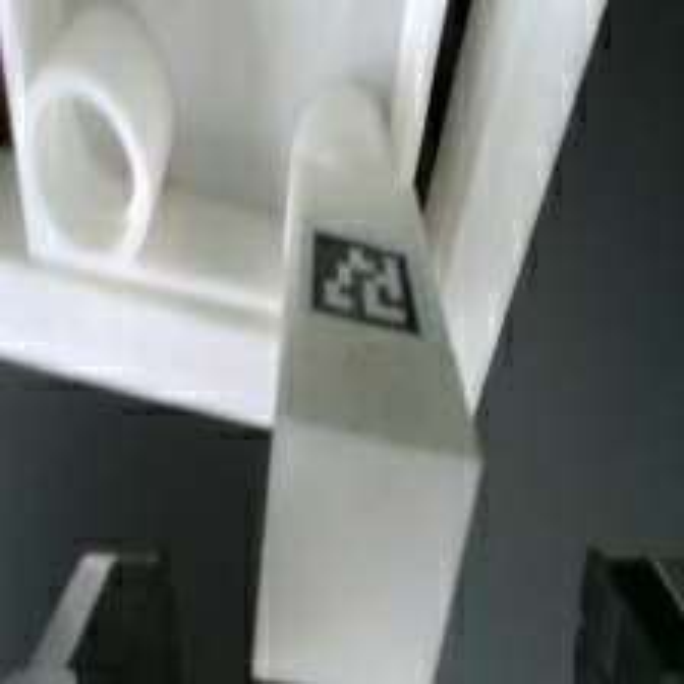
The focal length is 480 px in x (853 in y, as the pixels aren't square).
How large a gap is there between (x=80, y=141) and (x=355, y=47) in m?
0.082

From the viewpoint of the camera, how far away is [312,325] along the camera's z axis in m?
0.084

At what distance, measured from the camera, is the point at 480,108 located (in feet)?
0.425

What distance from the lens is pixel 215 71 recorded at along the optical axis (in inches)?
5.62

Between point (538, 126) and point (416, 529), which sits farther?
point (538, 126)

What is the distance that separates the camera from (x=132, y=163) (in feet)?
0.409

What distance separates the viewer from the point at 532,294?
0.179 meters

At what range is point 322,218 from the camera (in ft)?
0.351

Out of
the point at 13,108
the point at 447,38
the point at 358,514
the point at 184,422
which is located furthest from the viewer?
the point at 184,422

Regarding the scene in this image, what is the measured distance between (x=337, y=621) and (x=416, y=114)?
2.98 inches

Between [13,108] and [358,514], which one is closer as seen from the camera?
[358,514]

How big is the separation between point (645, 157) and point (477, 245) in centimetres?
6.9

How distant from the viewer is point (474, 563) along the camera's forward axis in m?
0.227

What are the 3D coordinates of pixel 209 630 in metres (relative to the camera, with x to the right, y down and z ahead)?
(-0.066, 0.080, 0.233)

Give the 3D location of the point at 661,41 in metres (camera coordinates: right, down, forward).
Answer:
(0.097, -0.051, 0.149)

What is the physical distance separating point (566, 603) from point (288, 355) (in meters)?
0.214

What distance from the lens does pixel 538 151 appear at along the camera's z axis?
0.419 ft

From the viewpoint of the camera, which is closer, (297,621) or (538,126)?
(297,621)

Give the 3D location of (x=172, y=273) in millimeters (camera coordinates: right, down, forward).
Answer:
(-52, -11, 145)

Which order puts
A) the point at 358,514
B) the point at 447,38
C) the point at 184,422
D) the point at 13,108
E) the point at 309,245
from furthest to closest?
the point at 184,422 → the point at 447,38 → the point at 13,108 → the point at 309,245 → the point at 358,514

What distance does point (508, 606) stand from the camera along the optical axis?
0.239 meters

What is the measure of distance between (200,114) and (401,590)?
106mm

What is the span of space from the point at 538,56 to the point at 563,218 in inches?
2.31
